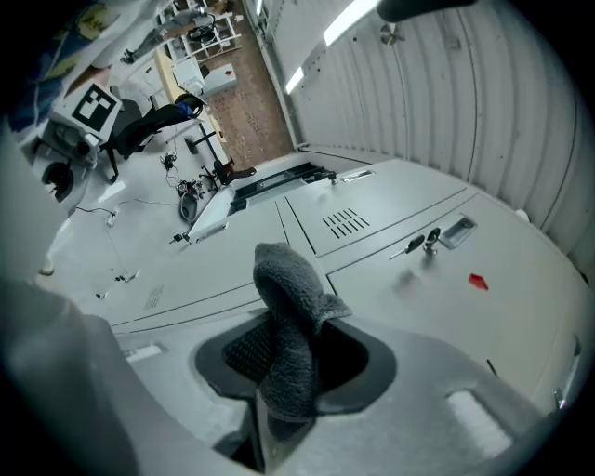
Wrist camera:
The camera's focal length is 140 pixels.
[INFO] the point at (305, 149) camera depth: 3470 mm
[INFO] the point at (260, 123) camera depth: 3273 mm
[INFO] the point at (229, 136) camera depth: 3226 mm
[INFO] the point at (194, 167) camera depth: 2313 mm
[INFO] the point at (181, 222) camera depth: 1591 mm
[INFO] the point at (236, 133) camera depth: 3244 mm
